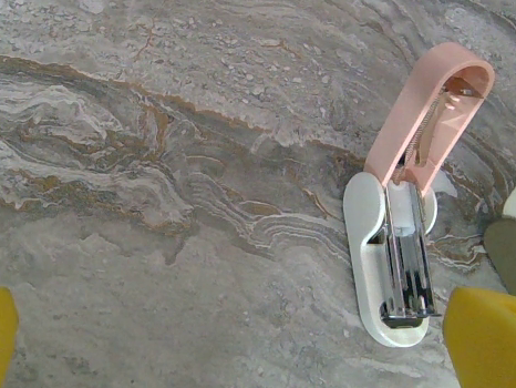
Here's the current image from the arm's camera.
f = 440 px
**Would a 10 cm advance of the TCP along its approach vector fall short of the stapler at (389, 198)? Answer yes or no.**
no

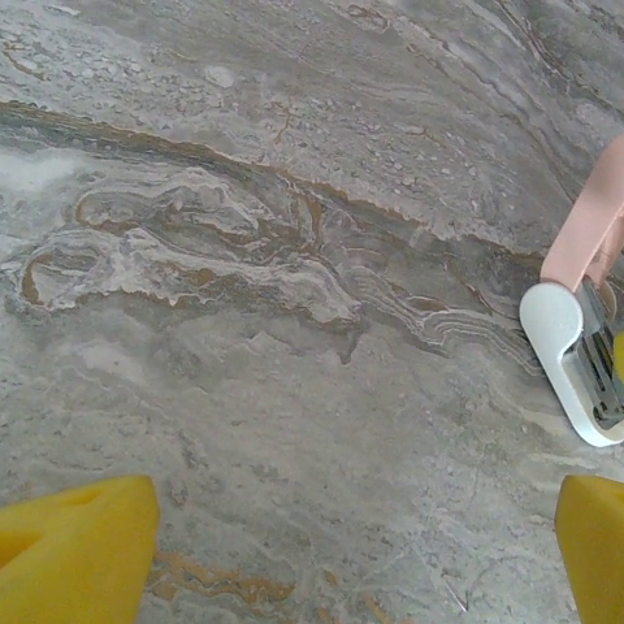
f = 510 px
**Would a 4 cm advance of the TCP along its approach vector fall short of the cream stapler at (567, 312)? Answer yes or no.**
yes

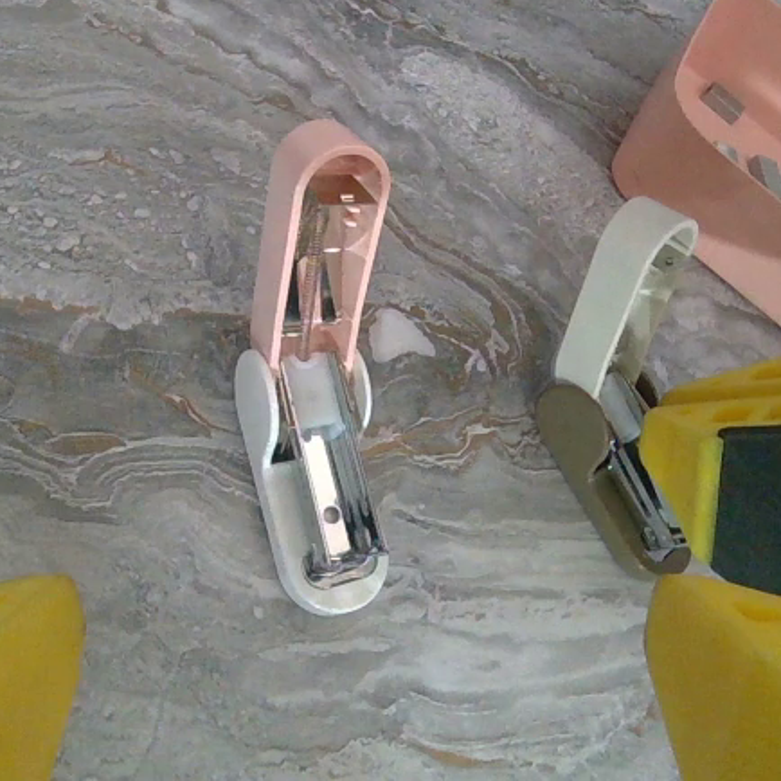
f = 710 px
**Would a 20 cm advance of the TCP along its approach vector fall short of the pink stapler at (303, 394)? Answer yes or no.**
no

